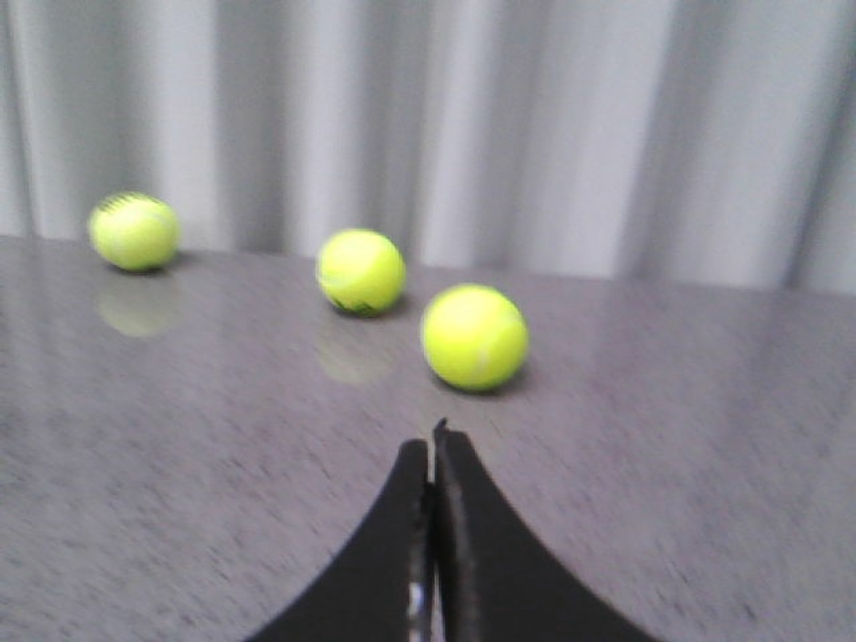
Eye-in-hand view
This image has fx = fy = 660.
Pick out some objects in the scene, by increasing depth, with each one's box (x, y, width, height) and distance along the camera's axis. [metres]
1. yellow tennis ball: [421, 284, 107, 108]; 0.399 m
2. yellow tennis ball: [316, 229, 91, 87]; 0.499 m
3. yellow tennis ball: [88, 193, 91, 79]; 0.546 m

